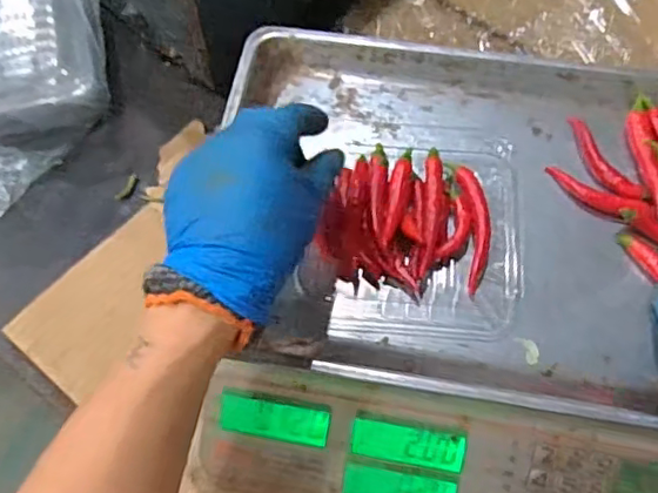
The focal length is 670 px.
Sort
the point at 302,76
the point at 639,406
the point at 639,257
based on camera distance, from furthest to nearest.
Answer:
the point at 302,76 > the point at 639,257 > the point at 639,406

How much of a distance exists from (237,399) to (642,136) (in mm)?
312

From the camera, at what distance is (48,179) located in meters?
0.564

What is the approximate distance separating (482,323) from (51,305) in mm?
324

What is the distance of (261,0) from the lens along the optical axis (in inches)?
21.75

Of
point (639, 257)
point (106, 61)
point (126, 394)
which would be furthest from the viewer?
point (106, 61)

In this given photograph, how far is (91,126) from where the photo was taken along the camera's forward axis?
583 mm

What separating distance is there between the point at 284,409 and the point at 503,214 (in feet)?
0.610

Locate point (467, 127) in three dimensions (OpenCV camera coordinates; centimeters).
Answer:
(9.5, -8.2, 46.4)

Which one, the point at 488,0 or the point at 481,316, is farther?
the point at 488,0

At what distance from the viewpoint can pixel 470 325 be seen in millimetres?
402

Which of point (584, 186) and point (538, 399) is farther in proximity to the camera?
point (584, 186)

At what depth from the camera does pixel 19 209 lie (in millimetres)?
550

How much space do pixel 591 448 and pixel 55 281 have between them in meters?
0.399

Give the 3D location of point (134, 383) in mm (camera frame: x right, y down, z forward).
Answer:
(-87, 61, 302)

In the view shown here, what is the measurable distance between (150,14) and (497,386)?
0.432m

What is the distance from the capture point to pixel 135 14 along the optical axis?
588 millimetres

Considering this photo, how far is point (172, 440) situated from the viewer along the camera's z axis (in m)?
0.316

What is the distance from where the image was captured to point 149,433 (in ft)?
1.007

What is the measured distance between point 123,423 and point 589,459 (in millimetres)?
264

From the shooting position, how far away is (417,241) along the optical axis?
0.404 m

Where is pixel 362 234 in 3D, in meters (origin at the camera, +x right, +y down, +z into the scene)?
(0.021, -0.008, 0.412)

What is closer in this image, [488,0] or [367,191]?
[367,191]
